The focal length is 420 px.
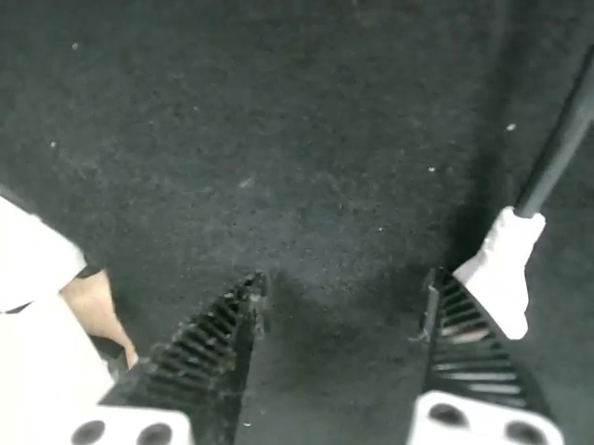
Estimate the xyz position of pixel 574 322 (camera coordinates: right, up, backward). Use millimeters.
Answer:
(89, -33, -133)

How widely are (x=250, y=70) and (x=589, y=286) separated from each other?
0.382 feet

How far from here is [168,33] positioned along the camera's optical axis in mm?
101

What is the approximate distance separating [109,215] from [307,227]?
6.0 centimetres

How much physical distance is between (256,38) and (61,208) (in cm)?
7.9

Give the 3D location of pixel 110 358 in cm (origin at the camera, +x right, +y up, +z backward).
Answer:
(-6.3, -5.0, -14.8)

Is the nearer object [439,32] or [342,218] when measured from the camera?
[439,32]

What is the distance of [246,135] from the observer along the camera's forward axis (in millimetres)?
112

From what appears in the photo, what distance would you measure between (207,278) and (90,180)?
46mm

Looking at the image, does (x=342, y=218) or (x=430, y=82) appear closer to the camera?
(x=430, y=82)

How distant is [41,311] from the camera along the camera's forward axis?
0.449 ft

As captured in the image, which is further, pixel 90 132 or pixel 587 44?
pixel 90 132

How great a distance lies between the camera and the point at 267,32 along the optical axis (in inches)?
3.91

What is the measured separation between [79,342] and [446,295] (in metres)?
0.118

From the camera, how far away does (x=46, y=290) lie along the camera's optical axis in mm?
136

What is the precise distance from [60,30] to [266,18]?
0.051m

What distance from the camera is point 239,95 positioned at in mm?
107

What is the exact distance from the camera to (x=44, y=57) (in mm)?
107

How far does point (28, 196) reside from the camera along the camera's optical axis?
0.127 meters

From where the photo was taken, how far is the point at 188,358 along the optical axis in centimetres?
9.1

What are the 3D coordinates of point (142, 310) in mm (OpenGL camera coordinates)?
(-52, -32, -146)
